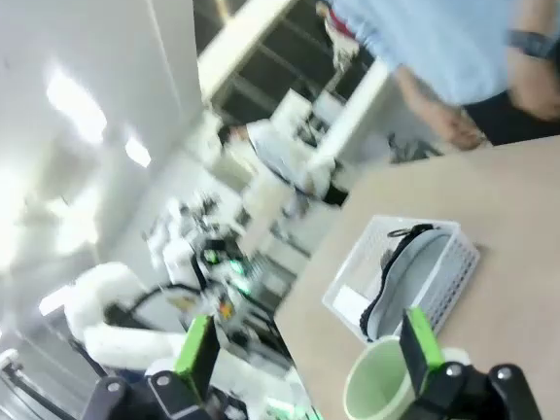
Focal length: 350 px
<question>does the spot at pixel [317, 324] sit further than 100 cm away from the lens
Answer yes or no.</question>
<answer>No</answer>
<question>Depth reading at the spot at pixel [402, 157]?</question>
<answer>210 cm</answer>
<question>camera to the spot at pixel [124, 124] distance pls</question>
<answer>333 cm</answer>
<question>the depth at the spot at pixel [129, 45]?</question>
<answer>250 cm</answer>
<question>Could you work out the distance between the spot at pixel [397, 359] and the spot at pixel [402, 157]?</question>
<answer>195 cm</answer>
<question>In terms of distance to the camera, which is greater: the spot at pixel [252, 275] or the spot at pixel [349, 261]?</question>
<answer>The spot at pixel [252, 275]</answer>
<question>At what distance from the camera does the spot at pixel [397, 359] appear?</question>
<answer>32 cm</answer>
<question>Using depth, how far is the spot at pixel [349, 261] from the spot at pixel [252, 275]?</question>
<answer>189 cm</answer>
